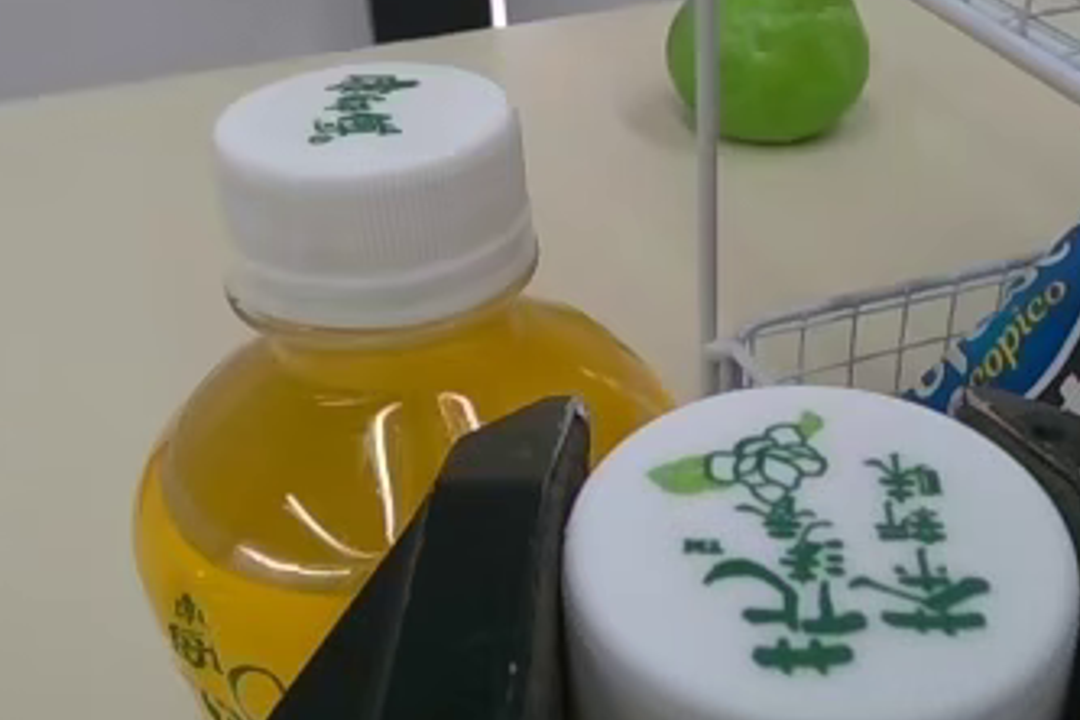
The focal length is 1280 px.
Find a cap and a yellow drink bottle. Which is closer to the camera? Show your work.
Cap: at (825, 588), depth ≈ 7.1 cm
Yellow drink bottle: at (377, 212), depth ≈ 11.1 cm
Comparison: 7.1 < 11.1
Closer: cap
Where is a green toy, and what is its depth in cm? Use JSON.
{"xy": [796, 50], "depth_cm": 44.2}
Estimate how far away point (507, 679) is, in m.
0.063
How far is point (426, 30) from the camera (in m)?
0.690
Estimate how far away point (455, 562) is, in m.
0.071
